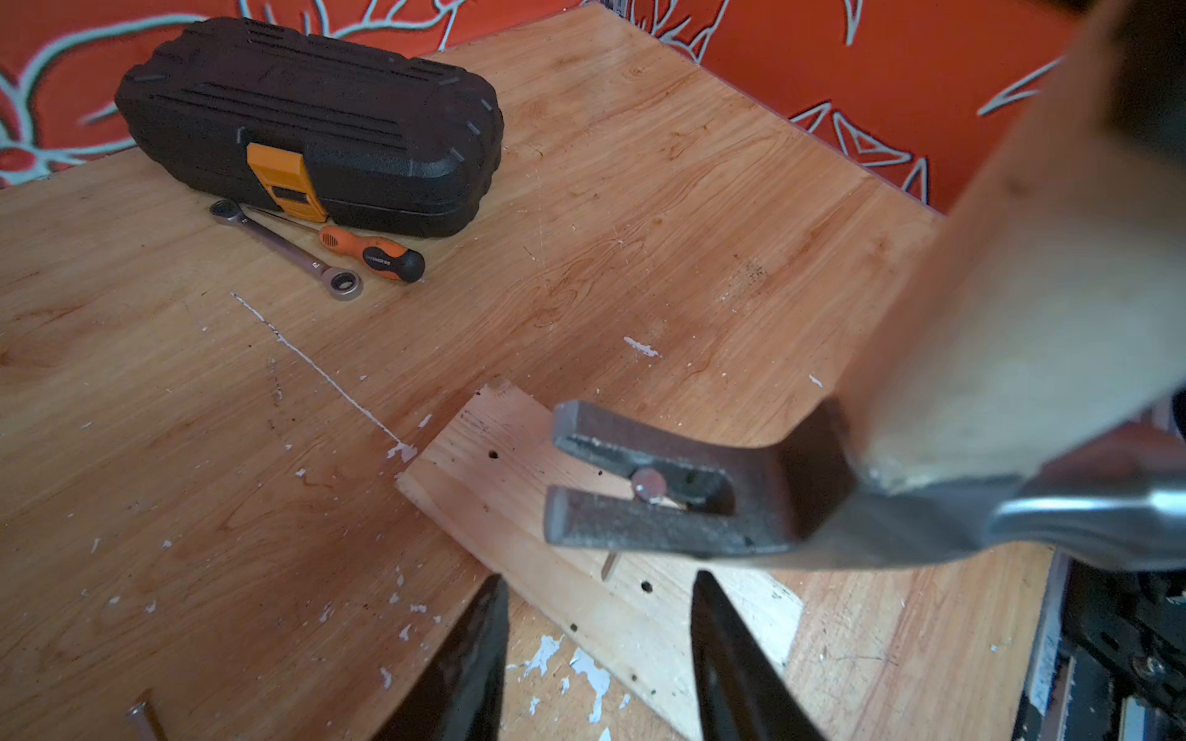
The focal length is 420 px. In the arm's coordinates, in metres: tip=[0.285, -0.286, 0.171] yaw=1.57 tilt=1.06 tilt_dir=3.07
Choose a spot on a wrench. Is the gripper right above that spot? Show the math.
Wrench: pixel (343, 284)
Going straight down, the gripper lands at: (567, 624)
Error right in the image: about -0.174 m
Error up in the image: about 0.205 m
Image right, in the arm's axes = (cos(yaw), sin(yaw)) = (cos(1.57), sin(1.57)) = (0.001, 1.000)
Image up, in the arm's axes = (-sin(yaw), cos(yaw)) = (-1.000, 0.001)
Move = error right * image right + error up * image up = -0.174 * (0.001, 1.000) + 0.205 * (-1.000, 0.001) = (-0.205, -0.174) m
Goal = tip + move = (0.285, -0.286) + (-0.205, -0.174) = (0.080, -0.460) m
Length of the move = sqrt((-0.205)^2 + (-0.174)^2) = 0.269 m
Lined up (within 0.02 m)? 0.269 >= 0.02, so no
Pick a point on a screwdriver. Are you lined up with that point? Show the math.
Screwdriver: pixel (385, 255)
Going straight down, the gripper lands at: (567, 624)
Error right in the image: about -0.140 m
Error up in the image: about 0.214 m
Image right, in the arm's axes = (cos(yaw), sin(yaw)) = (cos(1.57), sin(1.57)) = (0.001, 1.000)
Image up, in the arm's axes = (-sin(yaw), cos(yaw)) = (-1.000, 0.001)
Move = error right * image right + error up * image up = -0.140 * (0.001, 1.000) + 0.214 * (-1.000, 0.001) = (-0.214, -0.140) m
Goal = tip + move = (0.285, -0.286) + (-0.214, -0.140) = (0.071, -0.426) m
Length of the move = sqrt((-0.214)^2 + (-0.140)^2) = 0.256 m
Lined up (within 0.02 m)? 0.256 >= 0.02, so no
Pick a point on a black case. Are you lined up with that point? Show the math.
Black case: pixel (393, 125)
Going straight down, the gripper lands at: (567, 624)
Error right in the image: about -0.141 m
Error up in the image: about 0.289 m
Image right, in the arm's axes = (cos(yaw), sin(yaw)) = (cos(1.57), sin(1.57)) = (0.001, 1.000)
Image up, in the arm's axes = (-sin(yaw), cos(yaw)) = (-1.000, 0.001)
Move = error right * image right + error up * image up = -0.141 * (0.001, 1.000) + 0.289 * (-1.000, 0.001) = (-0.289, -0.141) m
Goal = tip + move = (0.285, -0.286) + (-0.289, -0.141) = (-0.004, -0.427) m
Length of the move = sqrt((-0.289)^2 + (-0.141)^2) = 0.322 m
Lined up (within 0.02 m)? 0.322 >= 0.02, so no
